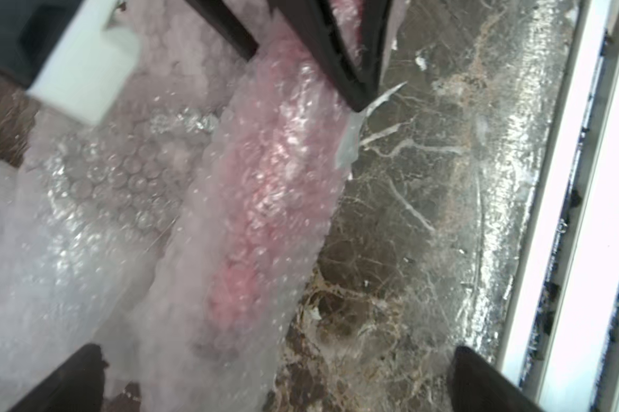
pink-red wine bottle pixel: (261, 197)
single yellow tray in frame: No
